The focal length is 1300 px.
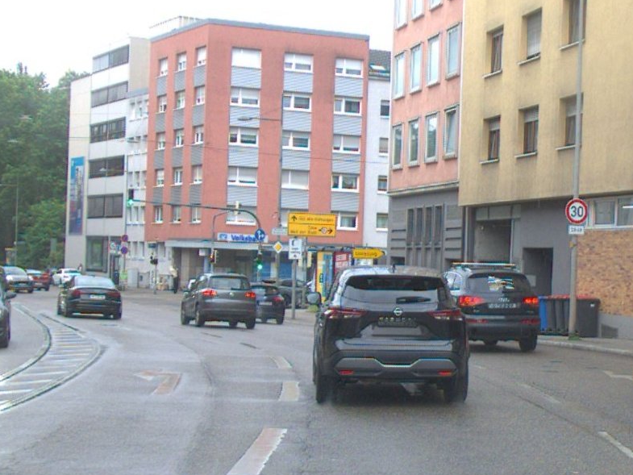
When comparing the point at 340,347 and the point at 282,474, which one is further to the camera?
the point at 340,347

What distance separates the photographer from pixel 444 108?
4849 centimetres

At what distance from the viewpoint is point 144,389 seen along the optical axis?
17.3 metres

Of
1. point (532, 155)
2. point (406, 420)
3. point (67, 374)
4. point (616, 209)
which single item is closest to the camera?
point (406, 420)

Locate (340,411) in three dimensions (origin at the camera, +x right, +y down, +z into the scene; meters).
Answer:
(0.27, 1.85, 14.57)

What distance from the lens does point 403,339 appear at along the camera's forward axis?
1469cm

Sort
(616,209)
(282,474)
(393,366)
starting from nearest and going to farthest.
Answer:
(282,474)
(393,366)
(616,209)

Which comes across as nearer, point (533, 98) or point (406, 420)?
point (406, 420)

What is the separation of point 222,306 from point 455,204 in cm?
1114

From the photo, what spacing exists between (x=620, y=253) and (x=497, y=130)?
388 inches

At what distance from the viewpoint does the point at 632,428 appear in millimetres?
12947

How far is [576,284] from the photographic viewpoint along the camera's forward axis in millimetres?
36134

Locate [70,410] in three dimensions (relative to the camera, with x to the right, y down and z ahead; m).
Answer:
(-2.67, 1.81, 14.70)

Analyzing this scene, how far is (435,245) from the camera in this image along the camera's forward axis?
49.2 m

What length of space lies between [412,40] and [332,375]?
129 feet

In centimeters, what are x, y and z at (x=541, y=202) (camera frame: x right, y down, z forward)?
(679, -101, 3897)

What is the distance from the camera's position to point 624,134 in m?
32.4

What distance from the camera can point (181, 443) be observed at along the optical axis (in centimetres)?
1196

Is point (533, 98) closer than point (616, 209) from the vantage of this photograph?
No

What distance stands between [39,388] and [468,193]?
28473 millimetres

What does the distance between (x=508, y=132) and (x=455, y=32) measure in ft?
26.3

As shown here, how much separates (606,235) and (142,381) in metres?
18.6

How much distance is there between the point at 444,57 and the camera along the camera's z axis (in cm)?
4857
